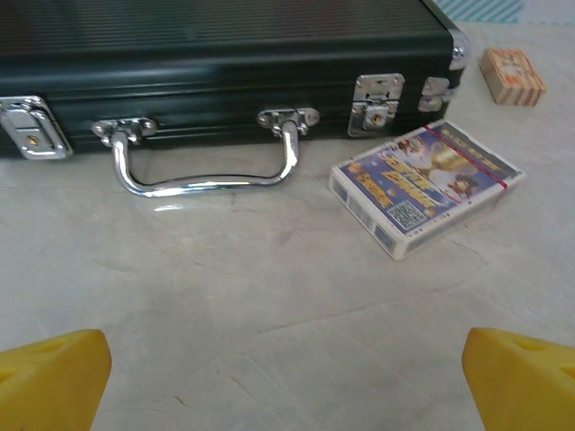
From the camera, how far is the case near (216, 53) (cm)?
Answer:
18.1 cm
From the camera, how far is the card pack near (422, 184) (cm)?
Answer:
18.5 cm
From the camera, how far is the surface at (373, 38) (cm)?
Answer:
18.7 cm
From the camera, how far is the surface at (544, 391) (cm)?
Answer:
6.6 cm
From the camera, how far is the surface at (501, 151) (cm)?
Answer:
22.9 cm
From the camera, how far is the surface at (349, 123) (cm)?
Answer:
21.5 cm
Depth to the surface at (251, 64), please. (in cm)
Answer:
18.3 cm
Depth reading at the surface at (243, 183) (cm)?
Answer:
20.1 cm
